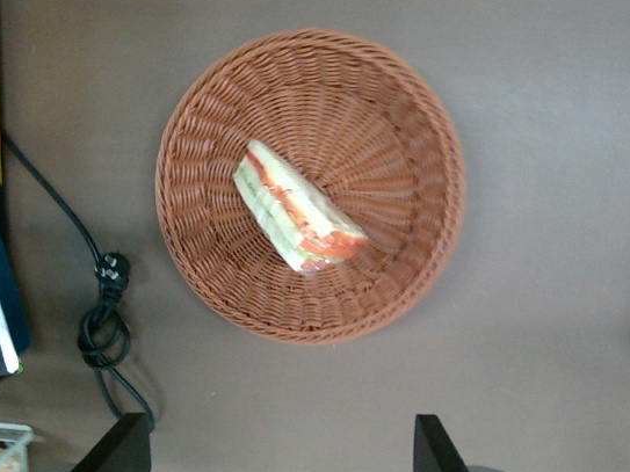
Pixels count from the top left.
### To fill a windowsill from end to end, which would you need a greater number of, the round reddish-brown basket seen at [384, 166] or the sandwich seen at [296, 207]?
the sandwich

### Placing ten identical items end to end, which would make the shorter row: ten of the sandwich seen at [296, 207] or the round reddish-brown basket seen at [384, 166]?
the sandwich

